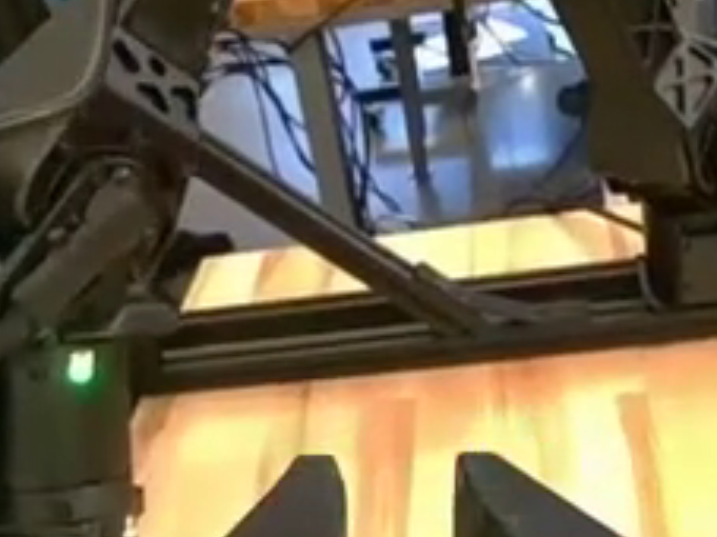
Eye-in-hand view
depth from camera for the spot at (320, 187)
approx. 178.7 centimetres

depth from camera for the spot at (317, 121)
approx. 173.4 centimetres

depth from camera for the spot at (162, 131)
approx. 32.5 centimetres

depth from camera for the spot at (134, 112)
approx. 31.8 centimetres

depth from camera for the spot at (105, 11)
approx. 32.6 centimetres

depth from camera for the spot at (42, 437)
approx. 32.0 centimetres

